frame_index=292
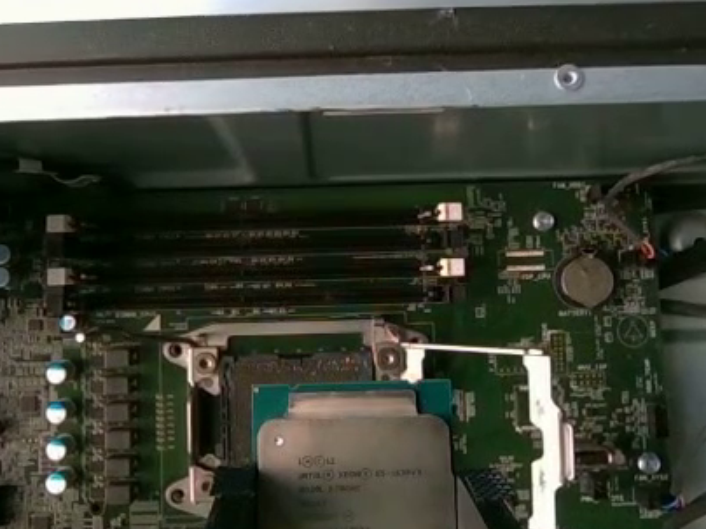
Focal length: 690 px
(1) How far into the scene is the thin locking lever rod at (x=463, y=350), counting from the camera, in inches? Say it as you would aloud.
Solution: eleven inches
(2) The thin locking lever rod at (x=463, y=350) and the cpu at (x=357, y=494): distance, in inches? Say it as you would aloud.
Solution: five inches
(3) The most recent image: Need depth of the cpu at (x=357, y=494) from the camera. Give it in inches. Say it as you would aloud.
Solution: six inches
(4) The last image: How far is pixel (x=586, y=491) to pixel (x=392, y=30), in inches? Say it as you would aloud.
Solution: eight inches
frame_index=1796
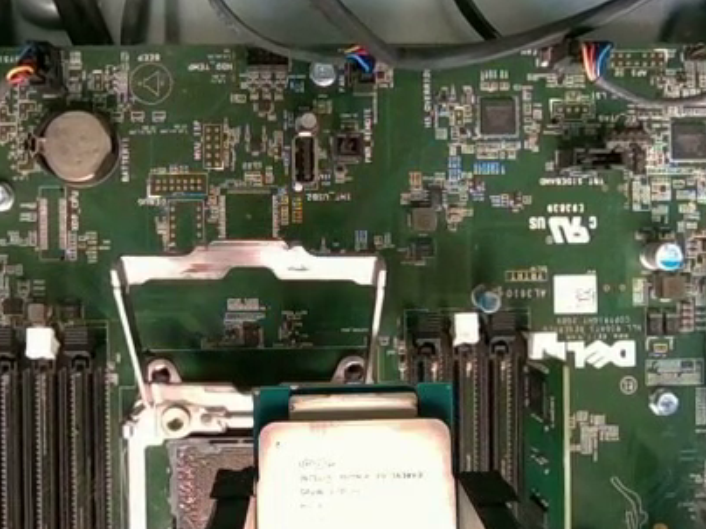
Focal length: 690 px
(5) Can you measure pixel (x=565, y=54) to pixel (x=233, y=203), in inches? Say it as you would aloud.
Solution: four inches
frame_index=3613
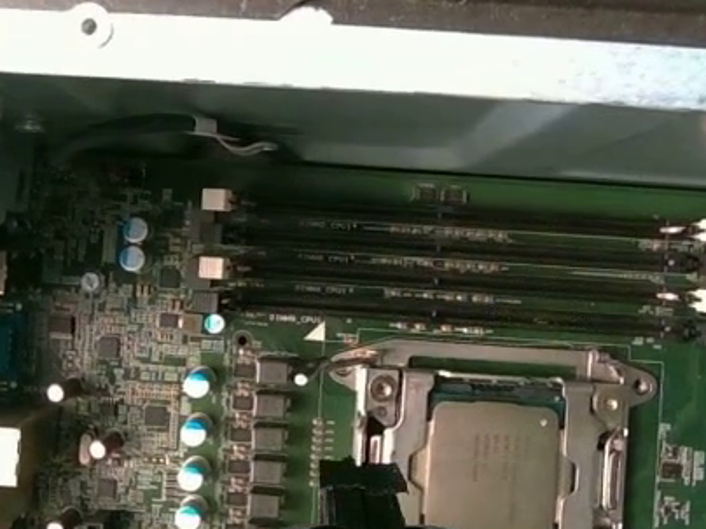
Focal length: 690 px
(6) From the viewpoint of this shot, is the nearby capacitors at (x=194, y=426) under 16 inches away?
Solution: yes
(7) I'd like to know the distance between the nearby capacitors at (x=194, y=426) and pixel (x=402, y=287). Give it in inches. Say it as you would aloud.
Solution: three inches
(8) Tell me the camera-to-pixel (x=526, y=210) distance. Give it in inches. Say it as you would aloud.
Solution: nine inches
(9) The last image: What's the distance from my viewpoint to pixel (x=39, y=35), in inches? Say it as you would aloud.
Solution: three inches
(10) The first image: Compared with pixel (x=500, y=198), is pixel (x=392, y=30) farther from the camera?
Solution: no
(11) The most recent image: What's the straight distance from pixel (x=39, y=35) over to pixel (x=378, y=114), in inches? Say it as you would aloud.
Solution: four inches
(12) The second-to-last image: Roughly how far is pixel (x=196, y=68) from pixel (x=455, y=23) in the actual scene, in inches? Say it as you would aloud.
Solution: three inches
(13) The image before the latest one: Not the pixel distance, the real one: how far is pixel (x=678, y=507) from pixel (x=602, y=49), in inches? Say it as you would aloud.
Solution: five inches
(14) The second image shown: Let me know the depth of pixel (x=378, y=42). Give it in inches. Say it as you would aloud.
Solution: seven inches
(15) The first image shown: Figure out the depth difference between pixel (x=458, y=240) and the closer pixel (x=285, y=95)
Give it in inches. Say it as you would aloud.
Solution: five inches
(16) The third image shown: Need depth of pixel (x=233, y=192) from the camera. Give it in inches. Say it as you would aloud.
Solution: eight inches
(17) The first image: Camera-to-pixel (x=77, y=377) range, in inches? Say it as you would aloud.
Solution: eleven inches
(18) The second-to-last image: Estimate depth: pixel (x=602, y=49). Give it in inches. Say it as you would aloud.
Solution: seven inches
